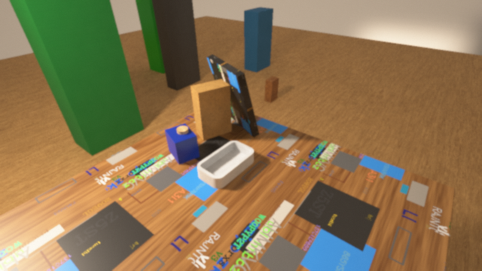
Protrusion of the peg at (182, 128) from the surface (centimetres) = 0.8
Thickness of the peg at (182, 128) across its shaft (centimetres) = 2.5
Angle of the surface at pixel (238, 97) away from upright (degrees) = 14
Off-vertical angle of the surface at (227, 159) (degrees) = 90
